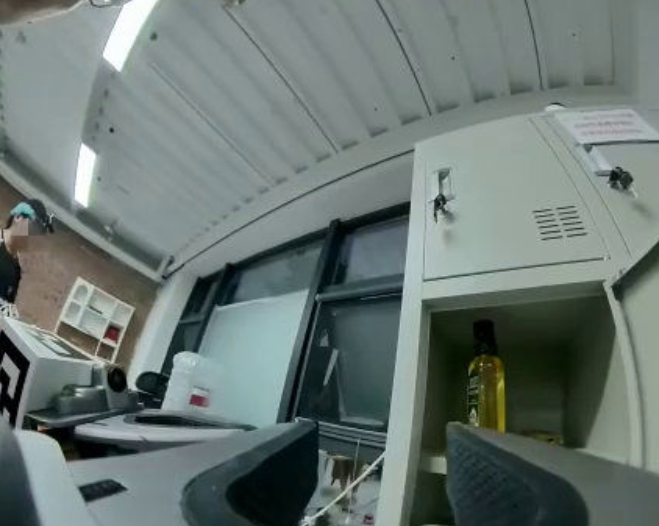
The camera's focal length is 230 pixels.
* **estimated depth of the bottle at (486, 380) (m):** 0.25
* **farther from lens, the spot at (392, 291) or the spot at (231, 270):** spot at (231, 270)
* **sensor-to-spot at (205, 130) distance (m):** 1.86
* **more remote of the spot at (309, 386) and the spot at (569, 206):** spot at (309, 386)
* **range the spot at (309, 386) to the bottle at (486, 380) (m):** 1.21
* **real distance the spot at (392, 291) to the spot at (231, 270) (m):** 2.35
* **range to the spot at (534, 348) (m):** 0.43
* **the spot at (327, 341) z distance from camera (m):** 1.45
